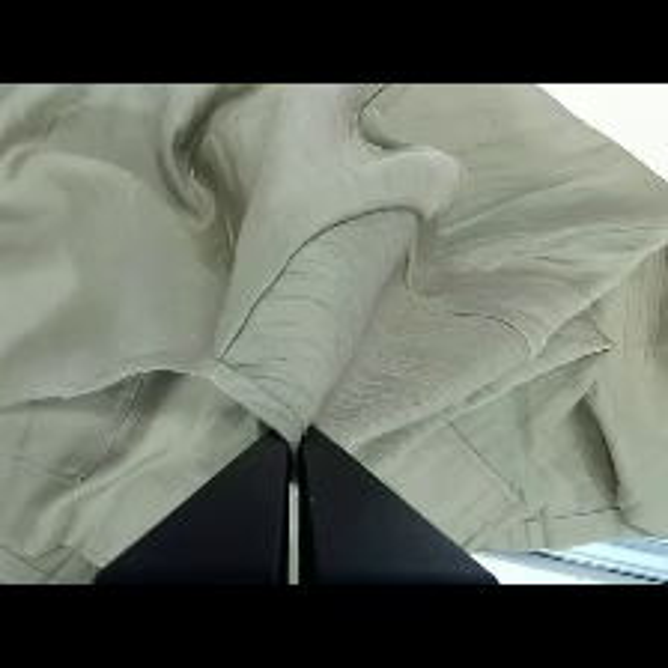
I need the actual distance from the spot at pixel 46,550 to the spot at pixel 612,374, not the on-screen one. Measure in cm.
34.6 centimeters
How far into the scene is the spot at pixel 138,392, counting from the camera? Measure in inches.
16.2 inches
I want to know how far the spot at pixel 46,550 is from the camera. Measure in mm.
427 millimeters
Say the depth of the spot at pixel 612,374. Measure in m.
0.358 meters
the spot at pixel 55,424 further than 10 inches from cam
yep
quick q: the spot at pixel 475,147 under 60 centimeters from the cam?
yep
